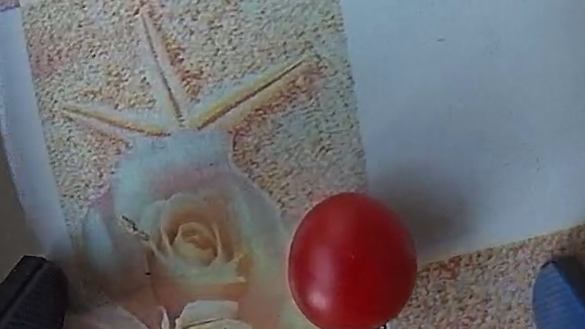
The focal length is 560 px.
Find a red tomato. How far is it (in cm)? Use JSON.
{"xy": [352, 263], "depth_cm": 8.7}
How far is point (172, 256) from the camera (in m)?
0.103
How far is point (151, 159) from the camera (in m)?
0.101
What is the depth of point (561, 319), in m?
0.091
